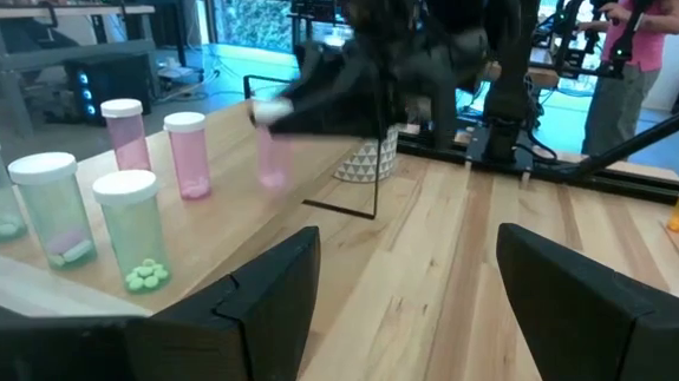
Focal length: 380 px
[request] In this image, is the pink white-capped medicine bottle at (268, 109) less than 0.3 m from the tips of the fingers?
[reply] yes
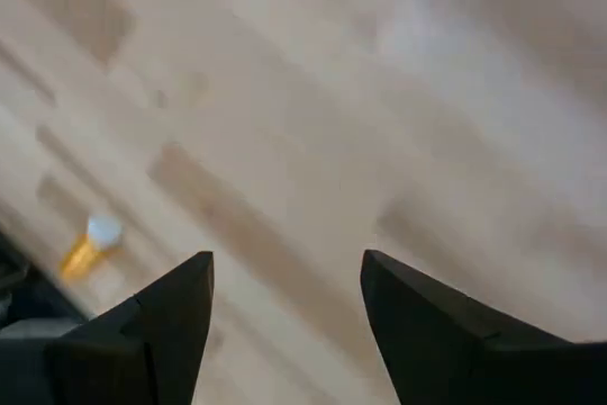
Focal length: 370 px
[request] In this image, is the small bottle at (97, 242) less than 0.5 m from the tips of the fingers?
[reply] yes
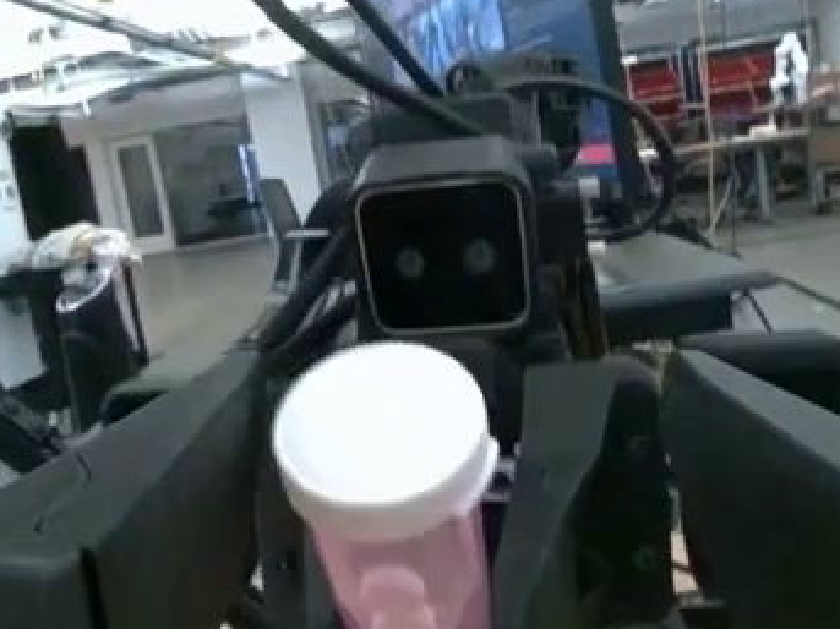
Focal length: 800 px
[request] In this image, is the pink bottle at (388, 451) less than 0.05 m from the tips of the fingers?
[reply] yes
